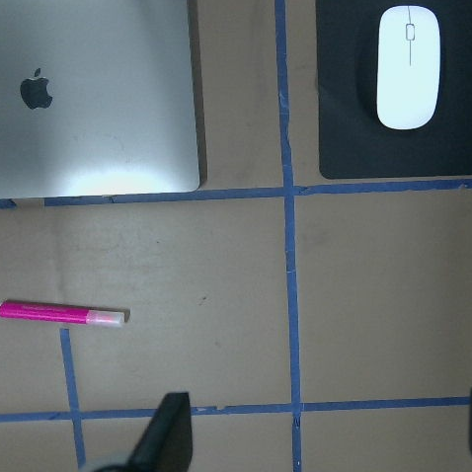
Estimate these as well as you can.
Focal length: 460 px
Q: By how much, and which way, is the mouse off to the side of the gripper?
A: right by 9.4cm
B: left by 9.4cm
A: A
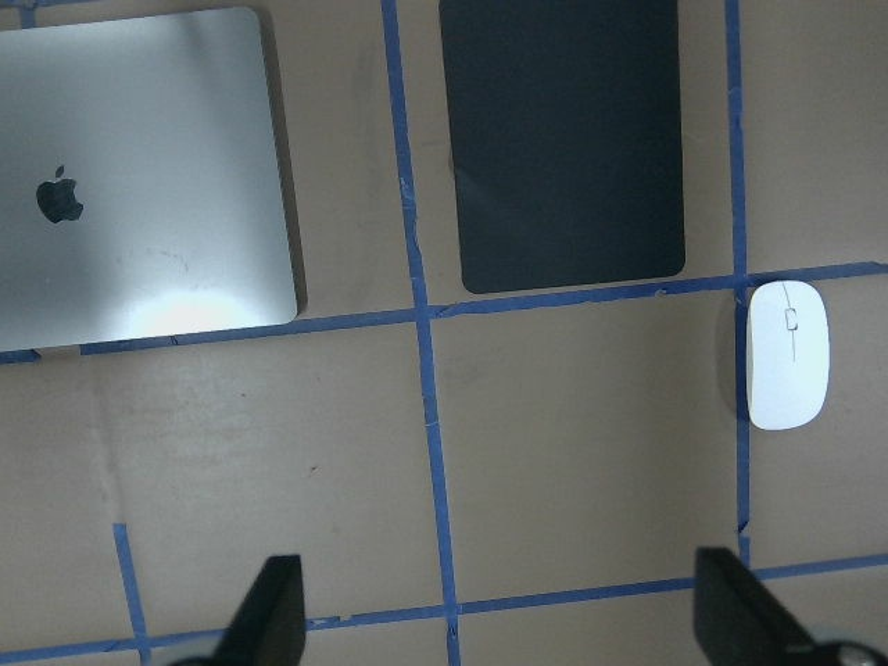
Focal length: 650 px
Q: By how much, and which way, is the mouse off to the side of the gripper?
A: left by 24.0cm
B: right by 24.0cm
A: B
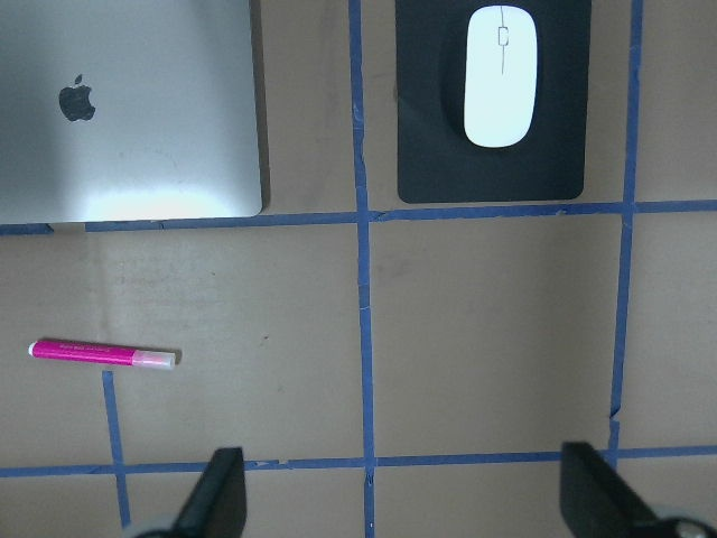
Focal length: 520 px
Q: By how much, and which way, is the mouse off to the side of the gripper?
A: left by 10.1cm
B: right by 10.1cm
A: B
